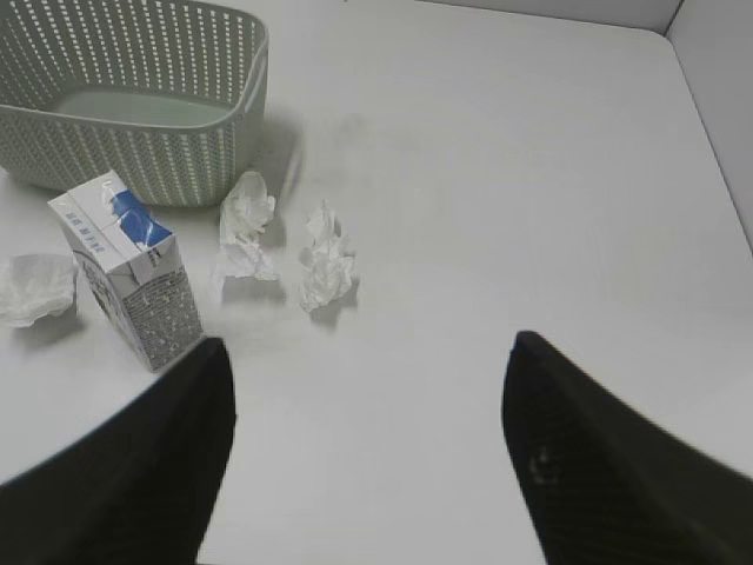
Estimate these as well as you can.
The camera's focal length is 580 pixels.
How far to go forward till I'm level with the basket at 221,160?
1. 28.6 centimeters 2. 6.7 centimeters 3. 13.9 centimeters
1
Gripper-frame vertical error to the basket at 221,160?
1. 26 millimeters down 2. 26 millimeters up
1
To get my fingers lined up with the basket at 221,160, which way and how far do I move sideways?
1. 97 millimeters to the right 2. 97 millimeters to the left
2
